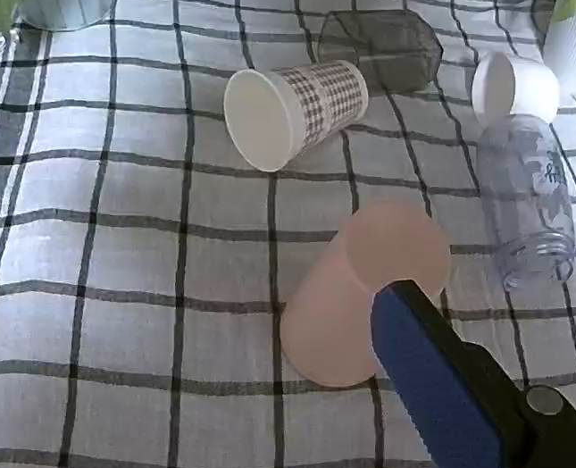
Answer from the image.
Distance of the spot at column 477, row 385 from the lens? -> 3.3 inches.
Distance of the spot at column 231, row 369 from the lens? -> 12.6 inches.
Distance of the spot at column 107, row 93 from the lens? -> 16.0 inches.
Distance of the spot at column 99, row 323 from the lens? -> 12.4 inches.
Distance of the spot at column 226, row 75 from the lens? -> 17.4 inches.
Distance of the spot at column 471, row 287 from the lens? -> 15.0 inches.
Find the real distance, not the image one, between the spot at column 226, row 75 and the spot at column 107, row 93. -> 4.0 inches.
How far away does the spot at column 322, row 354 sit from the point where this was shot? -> 11.8 inches.
